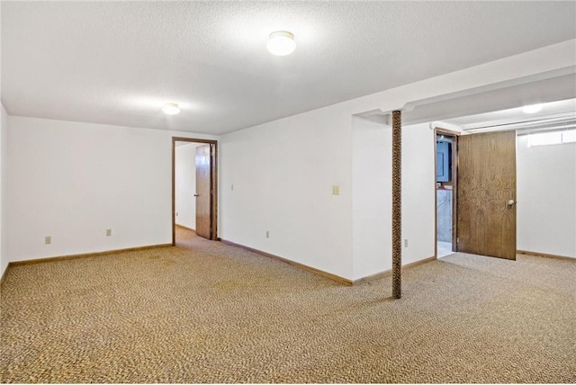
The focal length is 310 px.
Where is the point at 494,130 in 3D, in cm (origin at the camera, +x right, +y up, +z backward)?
(345, 103, -524)

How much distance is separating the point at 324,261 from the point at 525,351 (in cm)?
221

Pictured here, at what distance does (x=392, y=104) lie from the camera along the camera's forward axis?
3250 millimetres

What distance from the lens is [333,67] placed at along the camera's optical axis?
260 cm

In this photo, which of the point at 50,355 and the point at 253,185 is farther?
the point at 253,185

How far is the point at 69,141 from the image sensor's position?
4852mm

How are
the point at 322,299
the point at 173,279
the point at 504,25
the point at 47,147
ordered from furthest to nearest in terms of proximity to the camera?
the point at 47,147 → the point at 173,279 → the point at 322,299 → the point at 504,25

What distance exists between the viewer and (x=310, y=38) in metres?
2.07

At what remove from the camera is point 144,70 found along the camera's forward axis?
2680mm

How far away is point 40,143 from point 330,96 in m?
4.27

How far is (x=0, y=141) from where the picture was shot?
12.3 ft

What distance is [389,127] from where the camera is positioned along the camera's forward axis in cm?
415

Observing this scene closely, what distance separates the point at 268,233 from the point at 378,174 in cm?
202

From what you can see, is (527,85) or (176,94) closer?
(527,85)

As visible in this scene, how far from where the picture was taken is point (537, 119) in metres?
4.63

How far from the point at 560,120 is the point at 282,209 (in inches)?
167

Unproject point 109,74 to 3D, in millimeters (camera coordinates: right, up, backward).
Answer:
(-1572, 1042, -2766)

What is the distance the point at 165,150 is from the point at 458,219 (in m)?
5.38

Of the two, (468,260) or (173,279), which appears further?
(468,260)

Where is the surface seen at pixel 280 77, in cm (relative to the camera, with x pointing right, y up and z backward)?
(-7, 105, -287)

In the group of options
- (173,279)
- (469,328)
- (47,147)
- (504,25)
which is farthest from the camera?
(47,147)

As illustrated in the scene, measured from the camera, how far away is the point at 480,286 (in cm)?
366

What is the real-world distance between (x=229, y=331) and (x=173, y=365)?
0.55 m
